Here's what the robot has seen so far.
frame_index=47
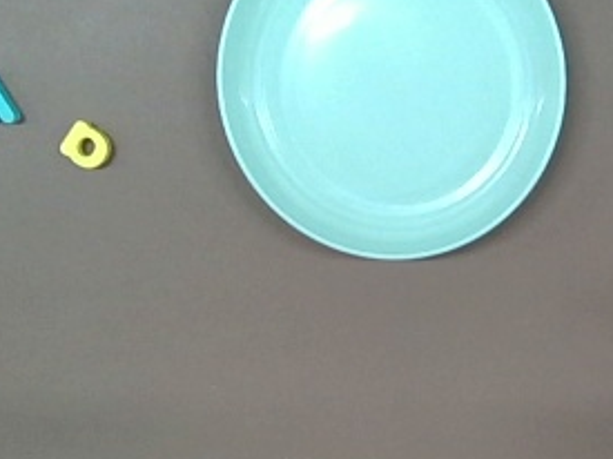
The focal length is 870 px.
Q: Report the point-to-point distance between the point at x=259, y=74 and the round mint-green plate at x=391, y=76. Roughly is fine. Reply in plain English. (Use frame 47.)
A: Straight line: 8 cm.
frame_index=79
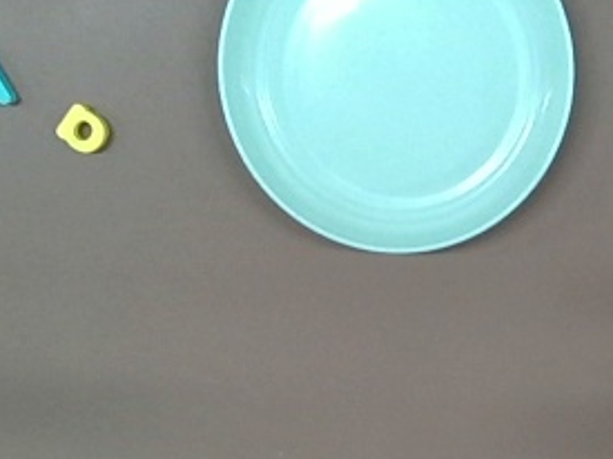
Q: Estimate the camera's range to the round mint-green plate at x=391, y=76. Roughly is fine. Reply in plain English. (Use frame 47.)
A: That's 52 cm.
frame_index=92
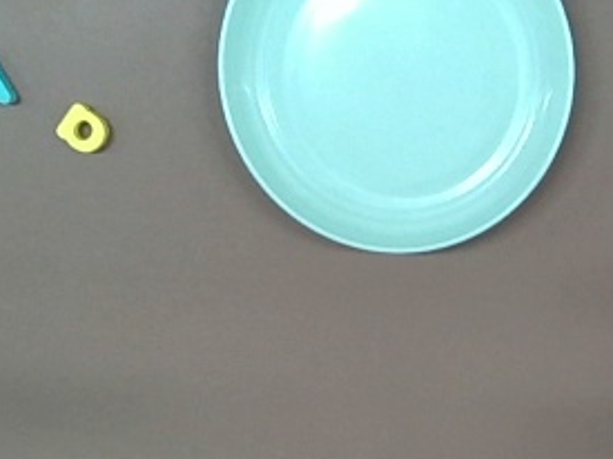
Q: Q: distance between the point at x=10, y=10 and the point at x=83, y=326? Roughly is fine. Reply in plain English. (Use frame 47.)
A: I get 19 cm.
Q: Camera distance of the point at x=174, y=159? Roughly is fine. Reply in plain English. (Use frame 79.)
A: It's 55 cm away.
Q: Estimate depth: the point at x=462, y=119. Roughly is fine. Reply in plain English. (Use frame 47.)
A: 52 cm from the camera.
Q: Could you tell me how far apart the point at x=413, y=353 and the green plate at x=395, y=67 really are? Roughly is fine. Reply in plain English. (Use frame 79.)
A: About 18 cm, straight-line.
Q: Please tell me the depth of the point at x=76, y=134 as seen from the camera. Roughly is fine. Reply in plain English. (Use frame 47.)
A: It's roughly 56 cm from the lens.
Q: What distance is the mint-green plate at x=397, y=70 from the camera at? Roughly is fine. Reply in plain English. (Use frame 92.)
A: It's roughly 51 cm from the lens.
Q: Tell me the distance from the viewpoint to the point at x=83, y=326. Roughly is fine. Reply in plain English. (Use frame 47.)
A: 59 cm or so.
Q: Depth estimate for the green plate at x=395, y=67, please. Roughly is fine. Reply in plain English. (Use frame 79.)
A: It's roughly 51 cm from the lens.
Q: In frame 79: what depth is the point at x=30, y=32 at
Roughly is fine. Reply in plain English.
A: 55 cm, roughly.
